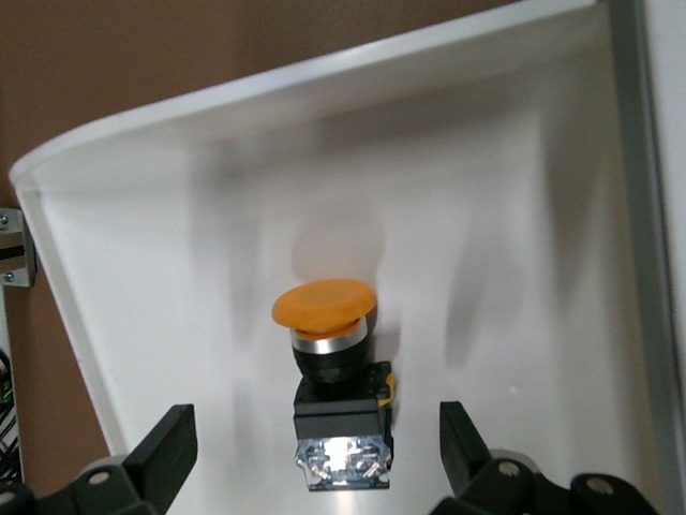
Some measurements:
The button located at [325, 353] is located 1.2 inches from the end effector's fingertips.
